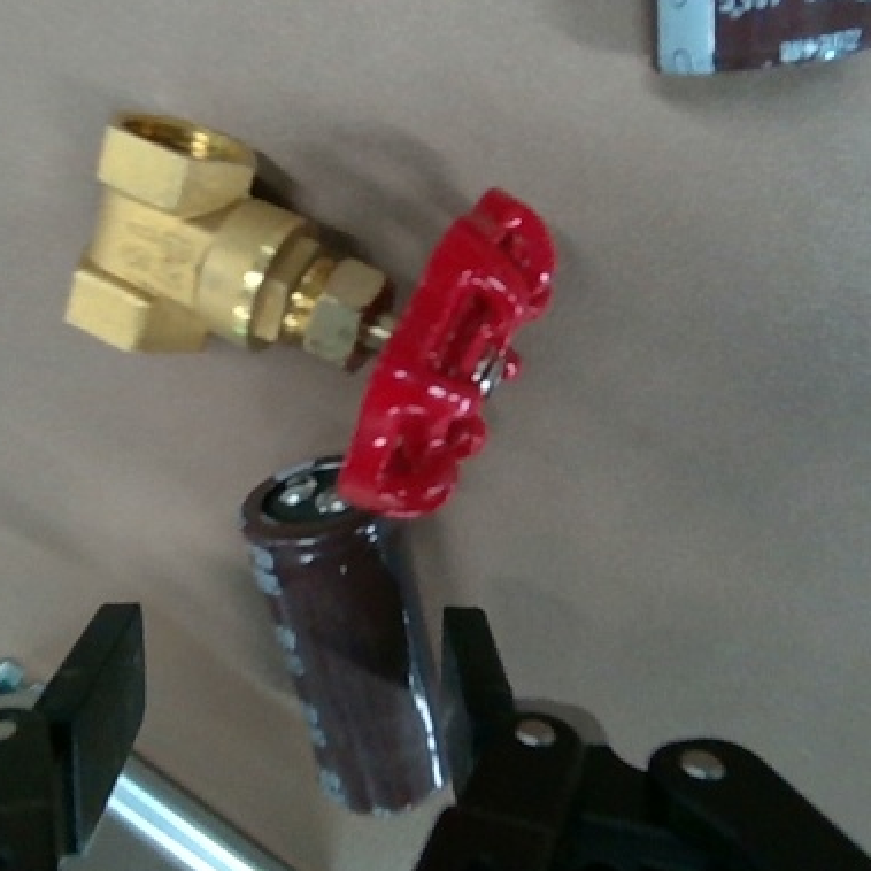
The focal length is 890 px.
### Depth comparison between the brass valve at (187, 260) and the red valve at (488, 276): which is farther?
The brass valve.

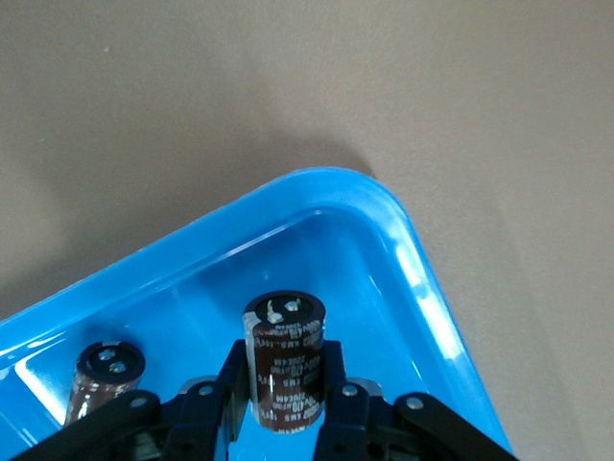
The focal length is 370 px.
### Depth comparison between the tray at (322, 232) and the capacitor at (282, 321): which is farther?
The tray.

